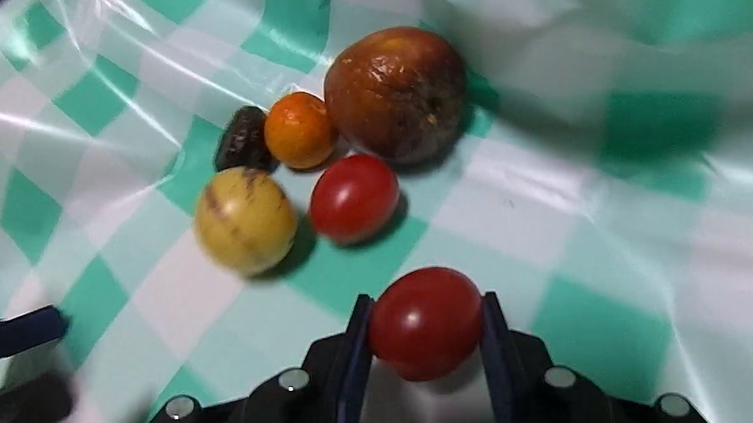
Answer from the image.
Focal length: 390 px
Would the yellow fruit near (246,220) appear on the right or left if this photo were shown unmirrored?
left
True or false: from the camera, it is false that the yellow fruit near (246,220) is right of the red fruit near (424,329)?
true
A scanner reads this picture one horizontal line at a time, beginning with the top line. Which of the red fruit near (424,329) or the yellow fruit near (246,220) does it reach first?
the yellow fruit
